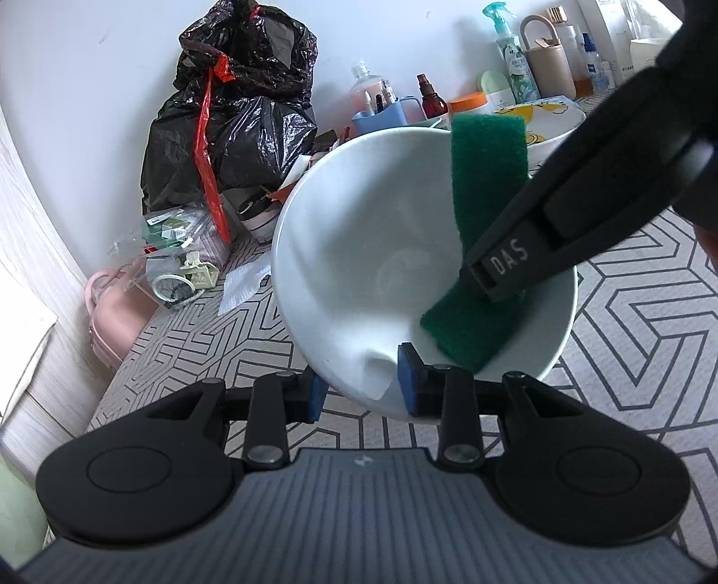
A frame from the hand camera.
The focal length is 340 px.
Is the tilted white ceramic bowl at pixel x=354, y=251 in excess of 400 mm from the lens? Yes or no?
no
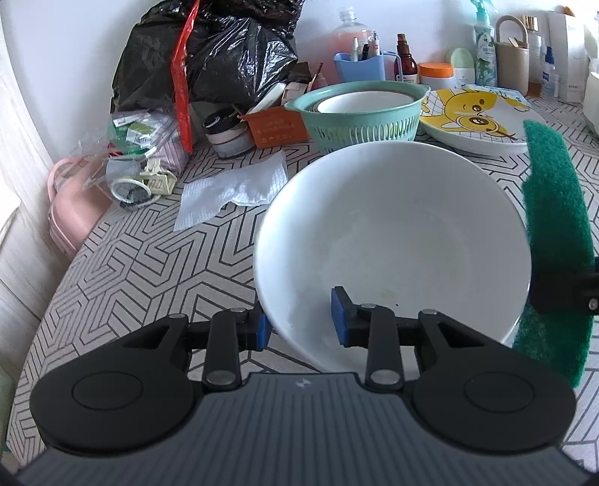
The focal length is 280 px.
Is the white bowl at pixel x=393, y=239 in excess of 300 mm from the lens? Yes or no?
no
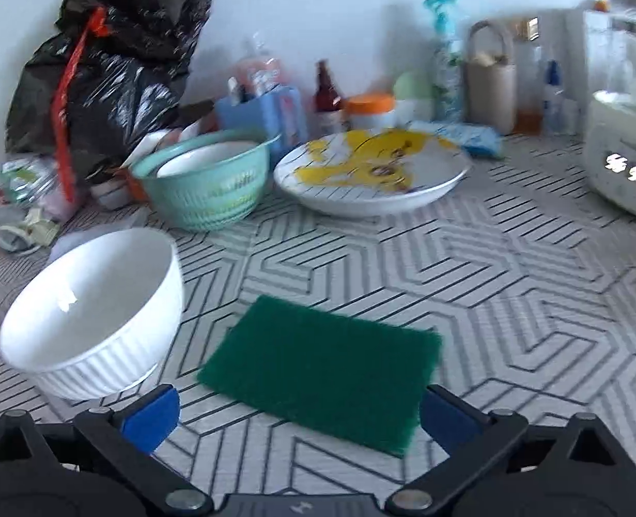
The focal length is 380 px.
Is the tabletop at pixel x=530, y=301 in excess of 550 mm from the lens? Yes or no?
no
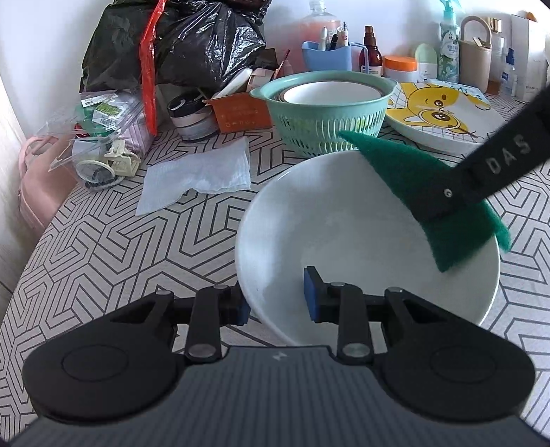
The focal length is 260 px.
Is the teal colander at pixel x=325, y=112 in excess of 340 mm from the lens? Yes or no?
no
